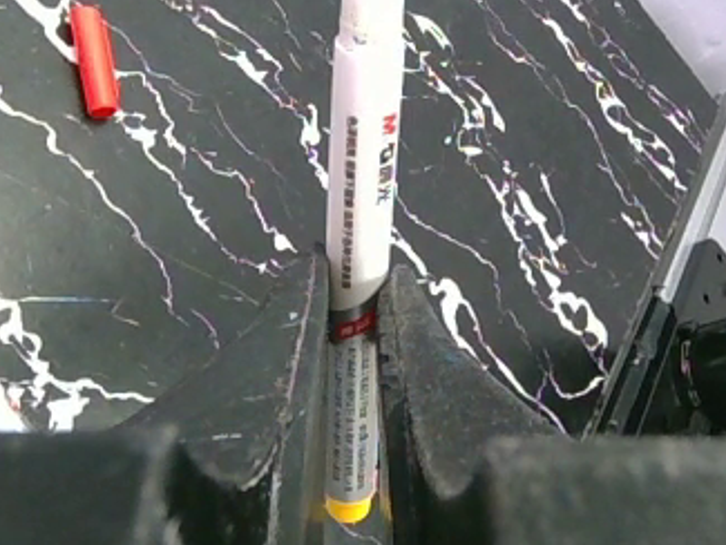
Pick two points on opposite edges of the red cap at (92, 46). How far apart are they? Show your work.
True size ≈ 4.4 cm
Edges: (85, 5), (105, 117)
Size in pixels = √((105 − 85)² + (117 − 5)²) = 114 px
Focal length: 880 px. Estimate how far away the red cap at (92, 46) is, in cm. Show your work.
Depth = focal length × true size ÷ size in pixels = 880 × 4.4 ÷ 114 = 34.0 cm
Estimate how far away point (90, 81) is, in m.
0.321
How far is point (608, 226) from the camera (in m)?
0.503
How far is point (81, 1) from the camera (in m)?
0.341
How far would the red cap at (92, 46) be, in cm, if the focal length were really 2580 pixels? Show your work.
Depth = focal length × true size ÷ size in pixels = 2580 × 4.4 ÷ 114 = 99.6 cm
